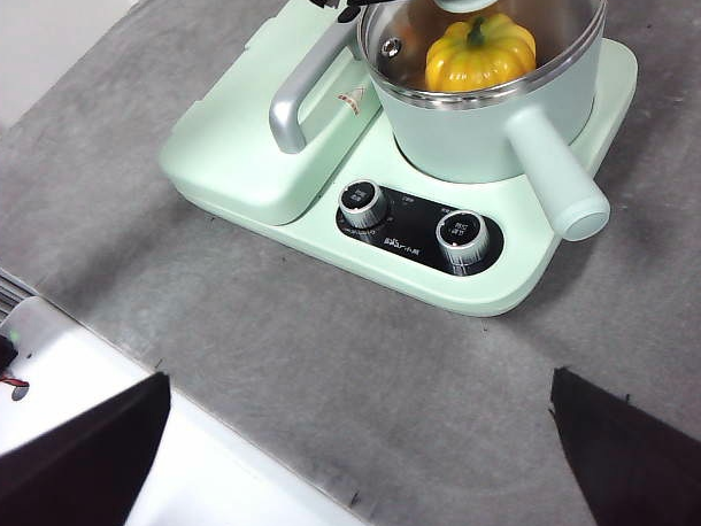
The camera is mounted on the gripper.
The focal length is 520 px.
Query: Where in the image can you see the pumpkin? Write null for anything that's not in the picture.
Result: column 480, row 53
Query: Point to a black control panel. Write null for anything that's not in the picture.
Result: column 415, row 230
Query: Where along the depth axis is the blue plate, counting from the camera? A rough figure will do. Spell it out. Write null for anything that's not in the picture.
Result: null
